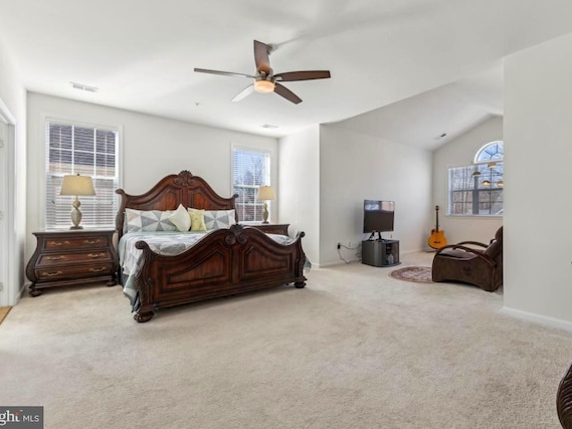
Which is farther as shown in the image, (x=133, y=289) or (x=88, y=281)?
(x=88, y=281)

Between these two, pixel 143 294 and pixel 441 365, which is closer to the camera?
pixel 441 365

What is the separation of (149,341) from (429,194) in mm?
7232

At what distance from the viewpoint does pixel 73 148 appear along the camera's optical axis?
4.40 meters

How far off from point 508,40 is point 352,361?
3180 millimetres

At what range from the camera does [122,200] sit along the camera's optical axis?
4588mm

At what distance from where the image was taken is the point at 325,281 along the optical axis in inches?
171

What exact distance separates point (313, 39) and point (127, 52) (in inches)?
74.1

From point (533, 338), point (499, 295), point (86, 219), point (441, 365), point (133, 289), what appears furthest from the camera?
point (86, 219)

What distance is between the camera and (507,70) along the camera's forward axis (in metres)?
2.96

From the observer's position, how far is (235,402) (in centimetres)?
163

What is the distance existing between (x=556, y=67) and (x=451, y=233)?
207 inches

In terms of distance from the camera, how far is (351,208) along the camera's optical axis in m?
5.81

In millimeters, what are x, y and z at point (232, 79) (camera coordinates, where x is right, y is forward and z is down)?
(-646, 3610, -1647)

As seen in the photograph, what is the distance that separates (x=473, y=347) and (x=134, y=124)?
527 cm

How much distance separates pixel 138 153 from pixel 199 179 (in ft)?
3.36

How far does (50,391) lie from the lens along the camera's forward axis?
1.74 meters

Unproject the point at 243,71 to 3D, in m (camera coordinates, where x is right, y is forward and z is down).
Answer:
(-0.49, 3.44, -1.67)

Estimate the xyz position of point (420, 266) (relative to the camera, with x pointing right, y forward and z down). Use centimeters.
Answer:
(253, 540, 98)

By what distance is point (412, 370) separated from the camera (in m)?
1.91

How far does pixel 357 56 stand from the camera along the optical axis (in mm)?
3053

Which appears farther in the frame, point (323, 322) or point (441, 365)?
point (323, 322)

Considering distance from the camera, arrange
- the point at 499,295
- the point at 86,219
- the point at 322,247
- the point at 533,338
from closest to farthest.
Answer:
the point at 533,338, the point at 499,295, the point at 86,219, the point at 322,247
